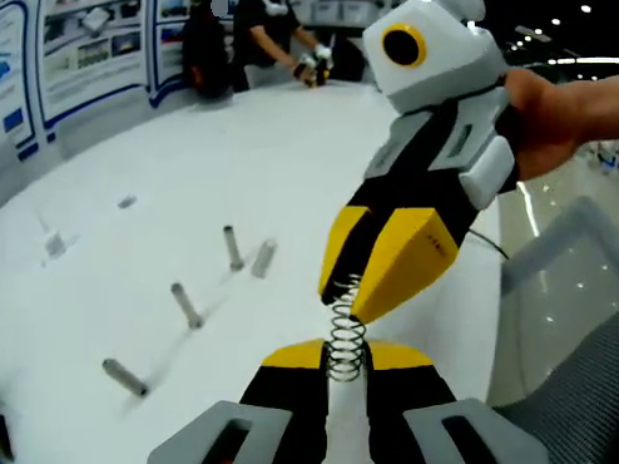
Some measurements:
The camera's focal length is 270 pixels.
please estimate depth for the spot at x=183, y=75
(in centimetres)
185.4 centimetres or so.
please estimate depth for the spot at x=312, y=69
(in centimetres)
125.6 centimetres or so.
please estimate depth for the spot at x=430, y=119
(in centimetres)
13.1 centimetres or so.
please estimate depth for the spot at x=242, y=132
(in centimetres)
68.1 centimetres or so.
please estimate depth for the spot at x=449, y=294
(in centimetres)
27.3 centimetres or so.
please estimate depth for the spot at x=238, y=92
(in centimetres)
123.0 centimetres or so.
